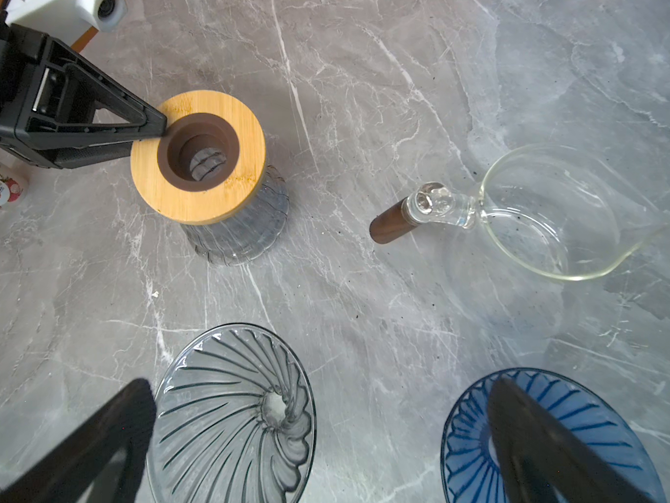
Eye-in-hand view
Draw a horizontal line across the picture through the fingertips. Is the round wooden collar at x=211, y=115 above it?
Yes.
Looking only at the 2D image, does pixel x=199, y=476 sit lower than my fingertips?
Yes.
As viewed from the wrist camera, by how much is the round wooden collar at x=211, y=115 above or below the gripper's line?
Seen from the wrist camera, the round wooden collar sits off the gripper axis vertically, at 3.1 cm up.
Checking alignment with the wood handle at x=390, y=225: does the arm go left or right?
In the photo, the wood handle at x=390, y=225 is found to the right of the gripper.
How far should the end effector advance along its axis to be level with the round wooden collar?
The forward distance from the fingertips along the tool axis to the round wooden collar is 19.9 cm.
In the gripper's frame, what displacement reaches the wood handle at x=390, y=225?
The TCP reaches the wood handle at x=390, y=225 after a tool-frame translation of 4.9 cm right, 3.1 cm down and 14.5 cm forward.
